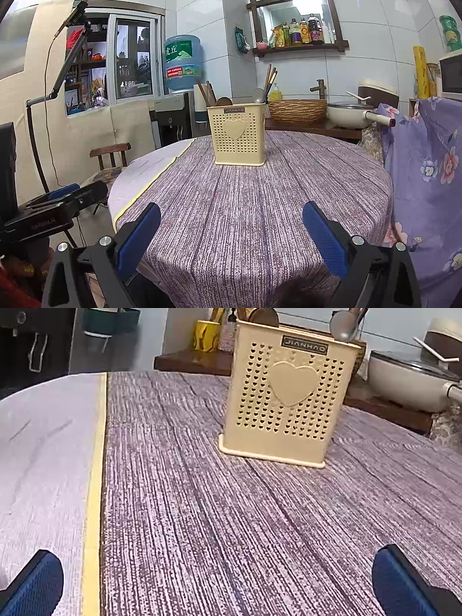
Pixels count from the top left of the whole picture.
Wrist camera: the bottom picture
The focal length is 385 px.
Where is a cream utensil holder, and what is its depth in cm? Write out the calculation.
Position in the image: (289, 393)
Edge pixels: (230, 385), (341, 404)
Span in pixels = √((341 - 230)² + (404 - 385)²) = 113 px
Actual span ≈ 13.1 cm
Distance = focal length · actual span / span in pixels = 385 · 13.1 / 113 = 44.6 cm
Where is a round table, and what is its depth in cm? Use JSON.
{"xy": [279, 553], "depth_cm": 27.8}
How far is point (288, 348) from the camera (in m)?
0.404
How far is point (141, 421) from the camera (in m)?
0.506
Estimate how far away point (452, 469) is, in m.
0.546
